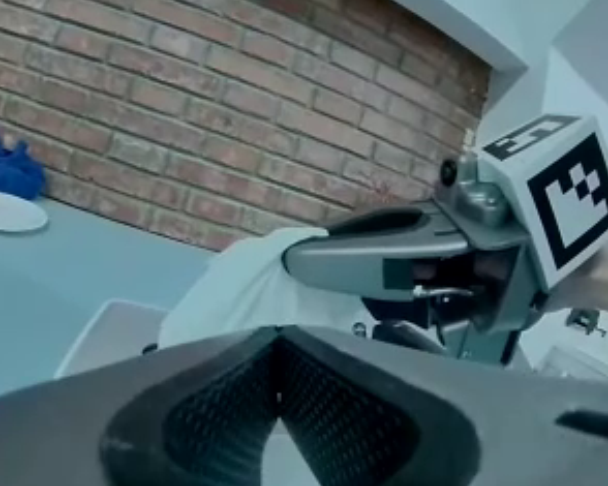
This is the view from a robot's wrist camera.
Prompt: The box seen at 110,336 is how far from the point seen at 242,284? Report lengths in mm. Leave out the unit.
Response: 111

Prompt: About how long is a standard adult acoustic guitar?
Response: About one metre

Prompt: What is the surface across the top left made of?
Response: Bricks

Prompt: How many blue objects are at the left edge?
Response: There is one blue object at the left edge.

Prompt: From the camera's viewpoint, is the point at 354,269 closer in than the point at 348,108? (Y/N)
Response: Y

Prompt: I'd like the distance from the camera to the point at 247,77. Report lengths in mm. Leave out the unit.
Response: 564

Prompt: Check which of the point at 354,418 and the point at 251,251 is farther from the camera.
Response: point at 251,251

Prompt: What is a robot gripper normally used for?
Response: It is used for grasping and holding objects.

